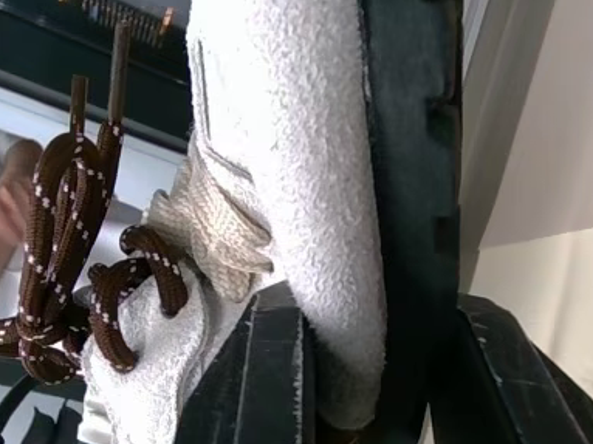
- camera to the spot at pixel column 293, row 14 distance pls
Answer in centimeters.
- About 6.8 cm.
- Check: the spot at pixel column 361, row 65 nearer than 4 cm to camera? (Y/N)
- N.
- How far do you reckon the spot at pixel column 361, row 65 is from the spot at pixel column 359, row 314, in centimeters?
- About 2.9 cm.
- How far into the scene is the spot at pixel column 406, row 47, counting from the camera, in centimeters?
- About 6.9 cm.
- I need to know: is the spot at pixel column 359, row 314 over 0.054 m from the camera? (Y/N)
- Y.
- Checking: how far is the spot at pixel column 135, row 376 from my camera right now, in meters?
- About 0.121 m.
